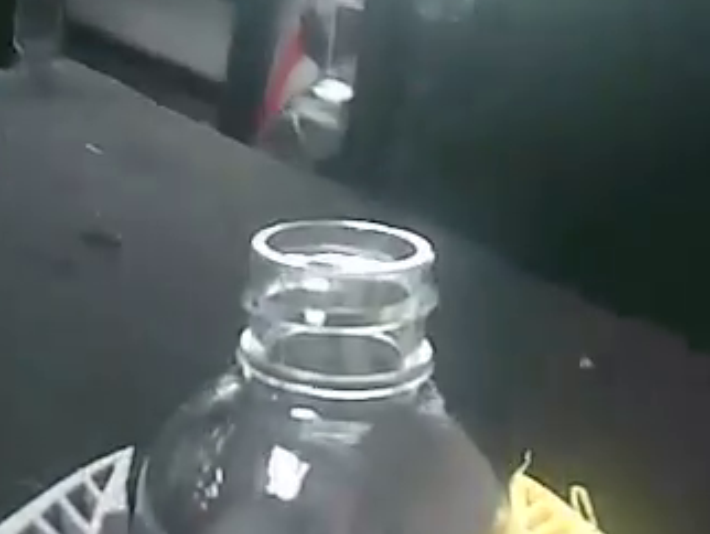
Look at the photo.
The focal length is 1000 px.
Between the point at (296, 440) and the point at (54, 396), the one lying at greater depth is the point at (54, 396).
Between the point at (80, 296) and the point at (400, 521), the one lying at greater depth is the point at (80, 296).
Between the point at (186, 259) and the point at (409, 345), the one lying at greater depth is the point at (186, 259).
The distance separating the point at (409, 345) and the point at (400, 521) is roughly 1.9 centimetres.
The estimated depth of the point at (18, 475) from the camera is 27.2 centimetres.
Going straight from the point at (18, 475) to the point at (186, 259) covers 14.1 centimetres.
